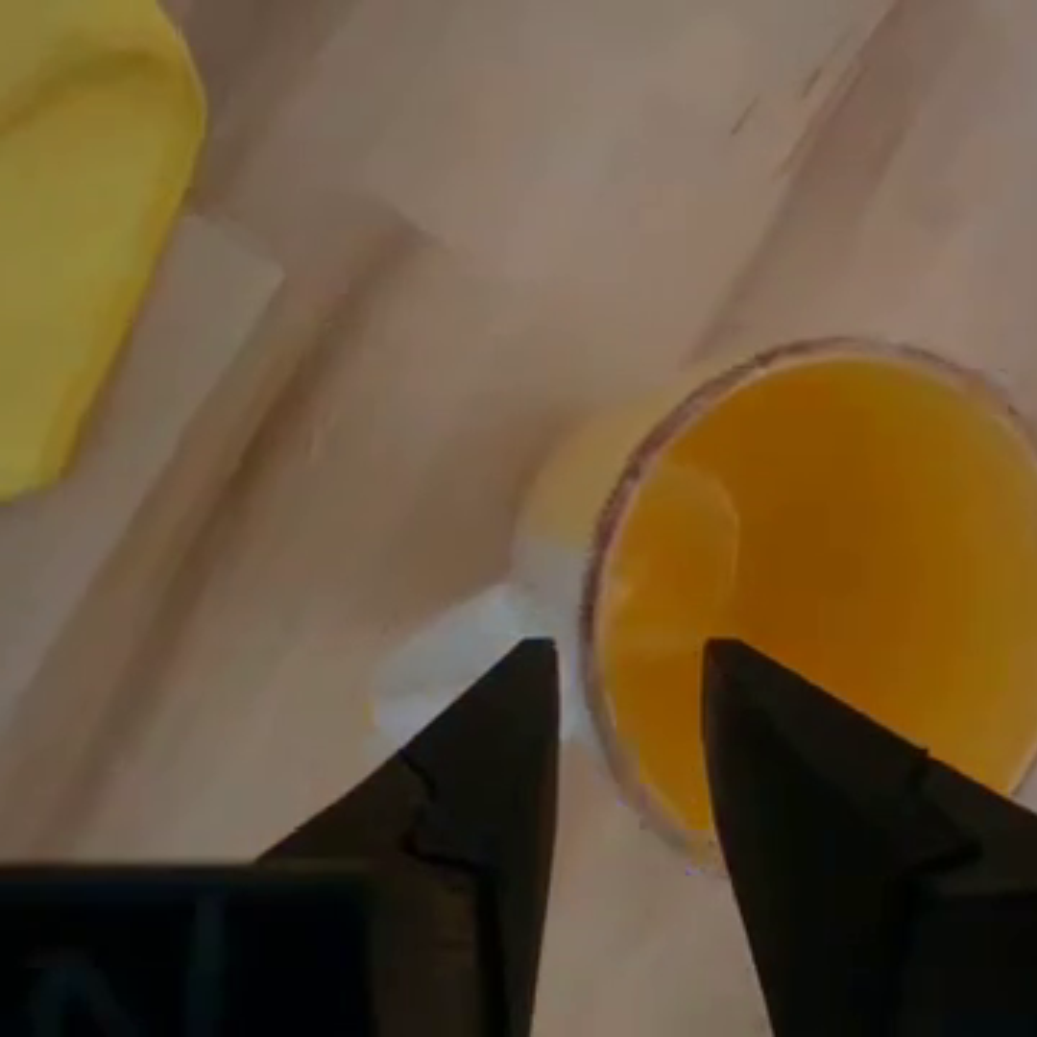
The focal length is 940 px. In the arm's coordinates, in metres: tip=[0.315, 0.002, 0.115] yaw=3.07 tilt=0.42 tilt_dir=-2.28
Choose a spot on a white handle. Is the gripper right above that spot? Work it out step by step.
White handle: at (468, 638)
Where the gripper would land: (467, 601)
Error right in the image ≈ 0.000 m
Error up in the image ≈ -0.009 m
Image right, in the arm's axes = (cos(yaw), sin(yaw)) = (cos(3.07), sin(3.07)) = (-0.997, 0.072)
Image up, in the arm's axes = (-sin(yaw), cos(yaw)) = (-0.072, -0.997)
Move = error right * image right + error up * image up = 0.000 * (-0.997, 0.072) + (-0.009) * (-0.072, -0.997) = (0.001, 0.009) m
Goal = tip + move = (0.315, 0.002) + (0.001, 0.009) = (0.316, 0.011) m
Length of the move = sqrt(0.001^2 + 0.009^2) = 0.009 m
Lined up (within 0.02 m)? 0.009 < 0.02, so yes
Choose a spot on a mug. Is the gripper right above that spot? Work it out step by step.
Mug: at (807, 505)
Where the gripper would land: (467, 601)
Error right in the image ≈ 0.064 m
Error up in the image ≈ 0.023 m
Image right, in the arm's axes = (cos(yaw), sin(yaw)) = (cos(3.07), sin(3.07)) = (-0.997, 0.072)
Image up, in the arm's axes = (-sin(yaw), cos(yaw)) = (-0.072, -0.997)
Move = error right * image right + error up * image up = 0.064 * (-0.997, 0.072) + 0.023 * (-0.072, -0.997) = (-0.065, -0.018) m
Goal = tip + move = (0.315, 0.002) + (-0.065, -0.018) = (0.250, -0.016) m
Length of the move = sqrt((-0.065)^2 + (-0.018)^2) = 0.067 m
Lined up (within 0.02 m)? 0.067 >= 0.02, so no
